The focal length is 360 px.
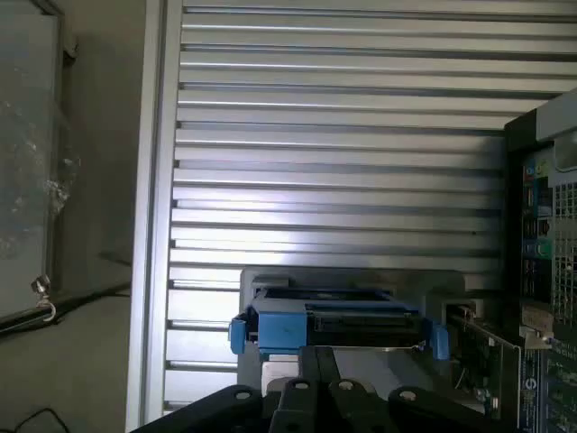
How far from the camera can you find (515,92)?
1.162 ft

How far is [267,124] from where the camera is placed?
36.1cm

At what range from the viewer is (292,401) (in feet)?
0.300

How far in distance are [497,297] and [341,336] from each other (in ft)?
0.776

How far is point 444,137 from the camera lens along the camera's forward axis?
0.353 m

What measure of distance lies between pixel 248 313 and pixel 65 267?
1248 millimetres

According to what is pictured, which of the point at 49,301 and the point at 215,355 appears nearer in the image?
the point at 215,355

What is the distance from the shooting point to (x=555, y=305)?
0.287m

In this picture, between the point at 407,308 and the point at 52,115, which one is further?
the point at 52,115

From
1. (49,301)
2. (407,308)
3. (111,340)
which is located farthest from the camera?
(111,340)

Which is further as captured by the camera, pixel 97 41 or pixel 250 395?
pixel 97 41

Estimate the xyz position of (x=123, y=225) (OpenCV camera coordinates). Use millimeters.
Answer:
(-559, 15, 1204)

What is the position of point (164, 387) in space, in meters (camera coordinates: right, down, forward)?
(-0.123, 0.166, 0.351)

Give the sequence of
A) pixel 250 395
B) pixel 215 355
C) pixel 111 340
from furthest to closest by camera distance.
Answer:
pixel 111 340
pixel 215 355
pixel 250 395

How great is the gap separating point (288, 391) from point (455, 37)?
0.390 metres

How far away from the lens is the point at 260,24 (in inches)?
14.41

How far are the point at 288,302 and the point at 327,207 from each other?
5.82 inches

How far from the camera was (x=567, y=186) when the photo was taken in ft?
0.900

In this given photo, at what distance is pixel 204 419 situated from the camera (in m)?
0.086

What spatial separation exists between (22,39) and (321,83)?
4.365ft

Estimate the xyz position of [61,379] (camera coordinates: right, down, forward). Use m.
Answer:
(-0.767, 0.538, 1.190)

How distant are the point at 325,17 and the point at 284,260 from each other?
0.253m

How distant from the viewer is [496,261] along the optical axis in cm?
34.8
